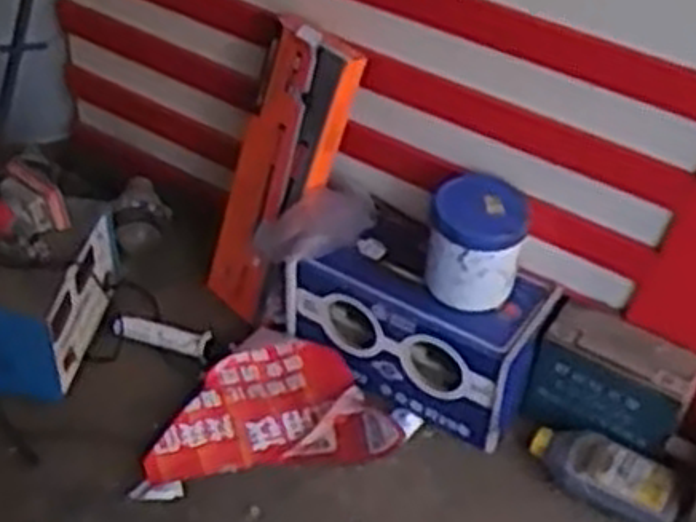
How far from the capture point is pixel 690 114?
4.179 feet

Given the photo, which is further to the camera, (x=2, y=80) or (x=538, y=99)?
(x=2, y=80)

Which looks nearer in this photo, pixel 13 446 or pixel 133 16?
pixel 13 446

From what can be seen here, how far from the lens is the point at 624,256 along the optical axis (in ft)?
4.657

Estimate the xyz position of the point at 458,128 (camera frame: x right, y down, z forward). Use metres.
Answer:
(0.141, -0.169, 1.461)

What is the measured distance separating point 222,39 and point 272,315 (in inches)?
15.93

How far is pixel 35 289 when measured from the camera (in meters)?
1.455

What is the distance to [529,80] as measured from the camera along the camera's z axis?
1375 millimetres

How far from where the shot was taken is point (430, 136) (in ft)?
4.842

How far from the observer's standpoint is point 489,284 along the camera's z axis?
144.2 cm

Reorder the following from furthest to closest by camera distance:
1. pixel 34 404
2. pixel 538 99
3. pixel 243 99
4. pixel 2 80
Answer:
pixel 2 80, pixel 243 99, pixel 34 404, pixel 538 99

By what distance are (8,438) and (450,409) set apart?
1.909ft

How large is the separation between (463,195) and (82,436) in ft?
1.945

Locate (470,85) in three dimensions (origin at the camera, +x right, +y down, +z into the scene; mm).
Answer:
(150, -217, 1419)

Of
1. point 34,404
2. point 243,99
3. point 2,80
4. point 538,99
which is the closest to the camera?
point 538,99

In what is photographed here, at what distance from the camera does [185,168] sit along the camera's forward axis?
1.870m

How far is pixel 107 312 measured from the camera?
5.375 ft

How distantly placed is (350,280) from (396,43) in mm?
313

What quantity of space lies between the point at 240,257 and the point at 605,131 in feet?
1.840

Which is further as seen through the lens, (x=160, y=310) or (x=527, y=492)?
(x=160, y=310)

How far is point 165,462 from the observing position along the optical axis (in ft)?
4.803

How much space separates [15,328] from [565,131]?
2.390 ft

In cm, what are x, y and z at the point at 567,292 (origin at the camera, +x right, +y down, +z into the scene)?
(28.1, 4.1, 148.7)
